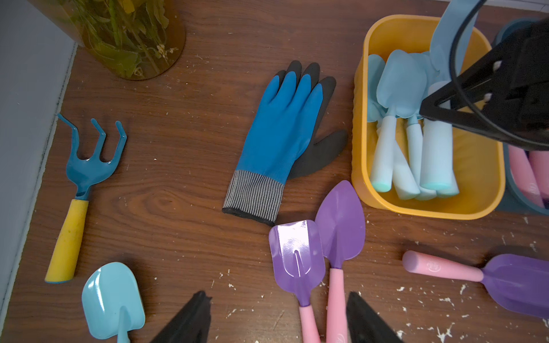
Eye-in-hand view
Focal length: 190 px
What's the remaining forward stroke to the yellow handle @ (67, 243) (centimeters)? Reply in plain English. Looking down the gripper's axis, the fingertips are behind the yellow handle @ (67, 243) by 13.5 cm.
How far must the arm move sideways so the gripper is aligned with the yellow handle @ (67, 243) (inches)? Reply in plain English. In the left-right direction, the yellow handle @ (67, 243) is displaced from the claw by 10.9 in to the left.
